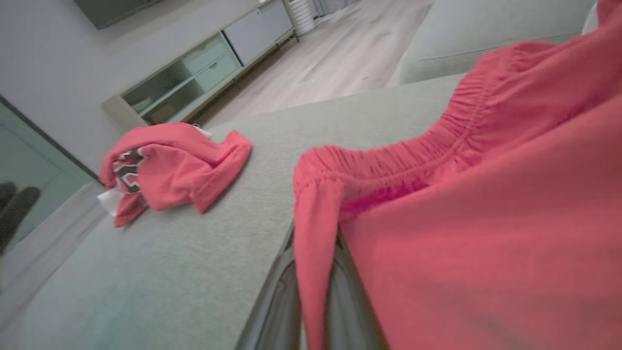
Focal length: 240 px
Of the spot at x=509, y=239 and the spot at x=140, y=256, nearest the camera position is the spot at x=509, y=239.
The vector from the spot at x=61, y=111 to the cloth at pixel x=437, y=204 has a length of 2.3 metres.
The spot at x=61, y=111 has a depth from the camera of 1.5 metres.
